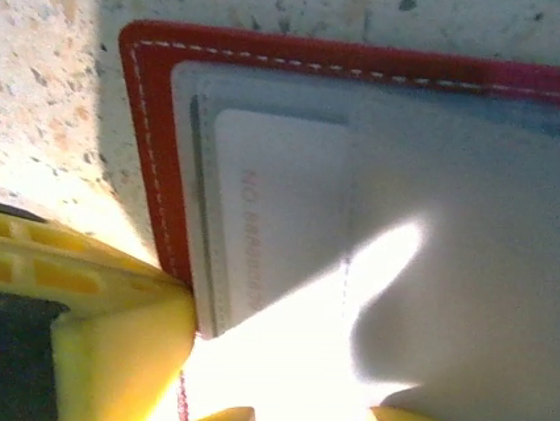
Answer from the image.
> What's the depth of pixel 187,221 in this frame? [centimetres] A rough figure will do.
Approximately 10 cm
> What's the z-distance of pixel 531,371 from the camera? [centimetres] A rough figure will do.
Approximately 7 cm
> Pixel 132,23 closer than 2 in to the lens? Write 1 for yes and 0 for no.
0
